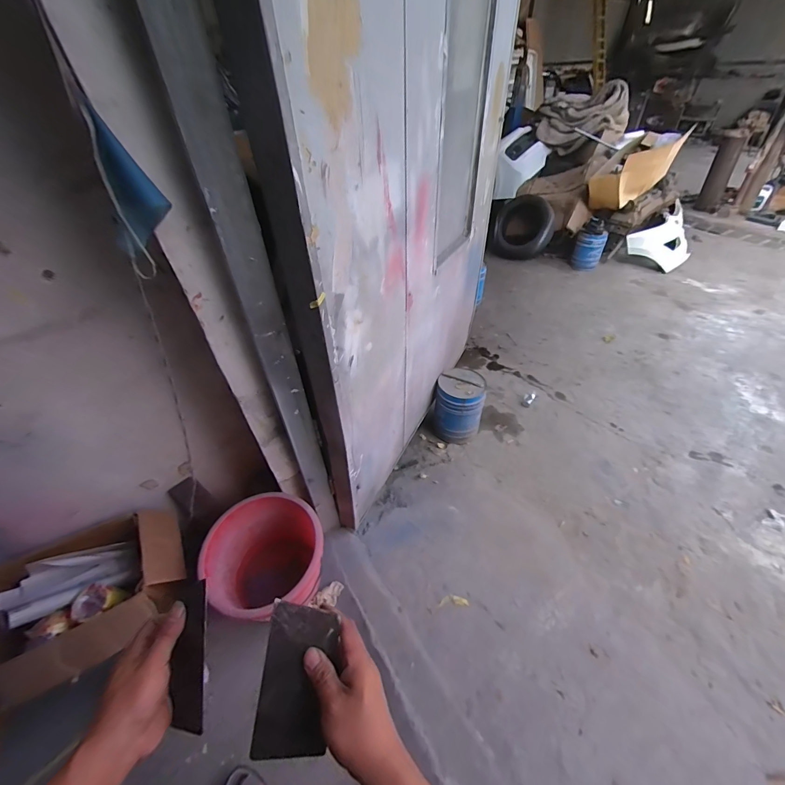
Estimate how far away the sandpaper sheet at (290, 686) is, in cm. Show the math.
Endpoints: (310, 607), (286, 759)
Physical size ~ 16.1 cm
Apparent size = sqrt((310 - 286)**2 + (759 - 607)**2) = 154 px
Focal length ~ 350 px
Distance = focal length * physical size / apparent size = 350 * 16.1 / 154 = 36.6 cm
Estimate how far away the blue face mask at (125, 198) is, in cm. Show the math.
Endpoints: (83, 95), (139, 275)
Physical size ~ 29.5 cm
Apparent size = sqrt((139 - 83)**2 + (275 - 95)**2) = 189 px
Distance = focal length * physical size / apparent size = 350 * 29.5 / 189 = 54.6 cm
